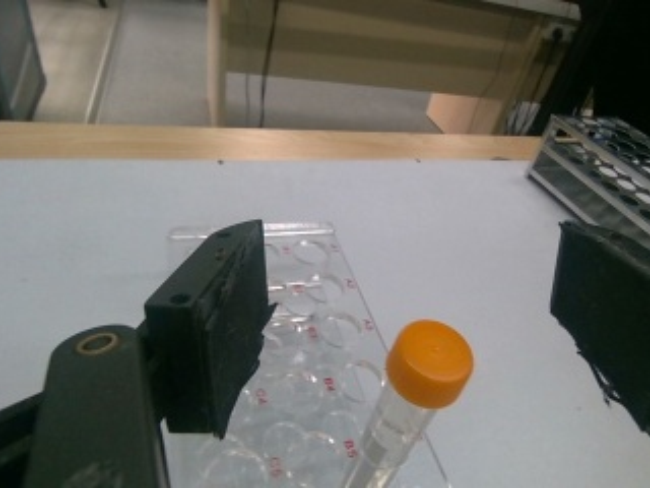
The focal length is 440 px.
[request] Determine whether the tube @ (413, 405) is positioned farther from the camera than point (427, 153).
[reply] no
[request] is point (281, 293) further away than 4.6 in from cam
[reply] yes
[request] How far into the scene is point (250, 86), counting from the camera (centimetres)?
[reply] Its depth is about 153.7 cm.
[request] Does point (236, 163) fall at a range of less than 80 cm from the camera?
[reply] yes
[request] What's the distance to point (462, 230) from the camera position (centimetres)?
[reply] About 37.2 cm.
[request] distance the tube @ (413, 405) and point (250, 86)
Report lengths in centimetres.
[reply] Close to 156.4 cm.
